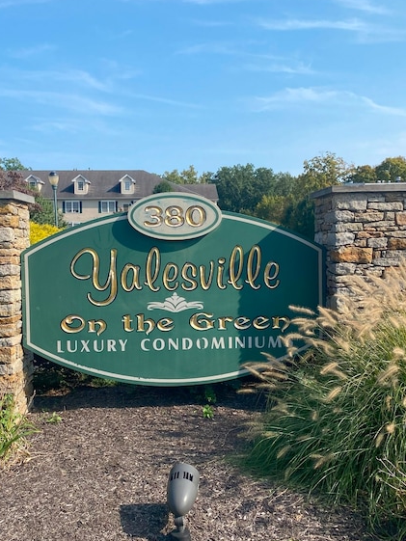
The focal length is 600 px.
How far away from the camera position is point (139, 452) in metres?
4.91

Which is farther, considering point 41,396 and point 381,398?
point 41,396

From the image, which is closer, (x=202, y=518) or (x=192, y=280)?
(x=202, y=518)

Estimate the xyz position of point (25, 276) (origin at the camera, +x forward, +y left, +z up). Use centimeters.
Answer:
(587, 174, -6)

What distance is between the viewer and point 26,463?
15.6 feet

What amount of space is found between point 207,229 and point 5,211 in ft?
6.45

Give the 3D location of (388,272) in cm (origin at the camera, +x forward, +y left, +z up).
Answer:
(564, -172, -2)

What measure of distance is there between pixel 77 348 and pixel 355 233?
3.02 m

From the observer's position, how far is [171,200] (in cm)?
611

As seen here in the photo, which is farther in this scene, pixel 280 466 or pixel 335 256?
pixel 335 256

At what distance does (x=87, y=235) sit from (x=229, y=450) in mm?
2548

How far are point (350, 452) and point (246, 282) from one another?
255 centimetres

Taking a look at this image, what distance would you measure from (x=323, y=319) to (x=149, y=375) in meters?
1.89

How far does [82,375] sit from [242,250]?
246 cm

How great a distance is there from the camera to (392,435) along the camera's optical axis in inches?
152

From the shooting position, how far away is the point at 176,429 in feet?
18.0

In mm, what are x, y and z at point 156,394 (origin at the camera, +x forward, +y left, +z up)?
(6576, 510, -1368)

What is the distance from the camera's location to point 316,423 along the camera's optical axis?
425 centimetres

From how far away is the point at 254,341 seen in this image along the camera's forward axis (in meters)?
6.26

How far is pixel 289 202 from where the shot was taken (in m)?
30.6

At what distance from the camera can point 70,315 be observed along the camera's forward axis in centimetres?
602
